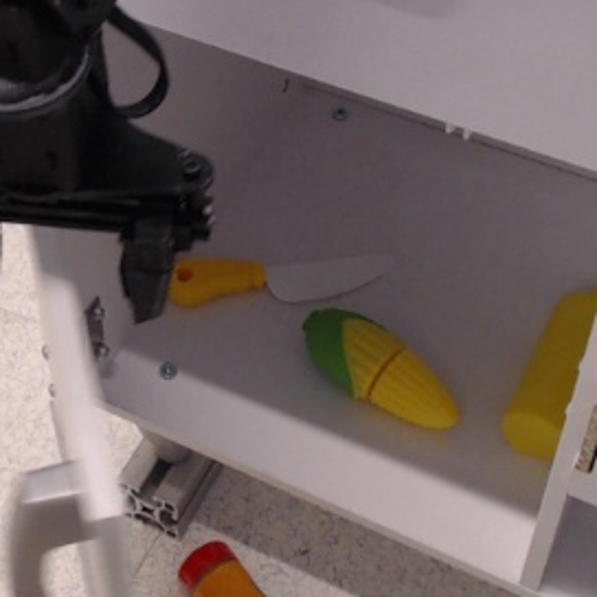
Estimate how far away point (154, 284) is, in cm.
41.4
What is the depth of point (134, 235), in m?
0.399
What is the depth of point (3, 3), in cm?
32.6
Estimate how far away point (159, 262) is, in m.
0.403
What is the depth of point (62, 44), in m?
0.350
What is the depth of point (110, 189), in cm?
38.8
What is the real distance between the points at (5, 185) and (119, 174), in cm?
3.3
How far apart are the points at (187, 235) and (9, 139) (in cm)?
6.6
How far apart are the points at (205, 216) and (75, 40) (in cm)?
8.2
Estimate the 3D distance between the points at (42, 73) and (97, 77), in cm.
5.3
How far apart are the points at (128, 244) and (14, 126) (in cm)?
5.5
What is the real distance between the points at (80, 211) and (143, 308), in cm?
4.2
